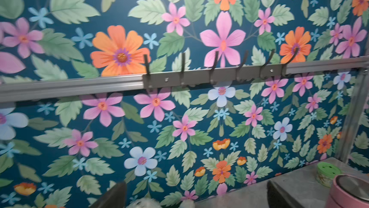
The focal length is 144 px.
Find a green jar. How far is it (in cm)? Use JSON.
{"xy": [326, 175], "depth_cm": 50.9}
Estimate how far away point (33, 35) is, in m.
0.28
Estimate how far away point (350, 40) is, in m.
0.50
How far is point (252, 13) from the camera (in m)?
0.38
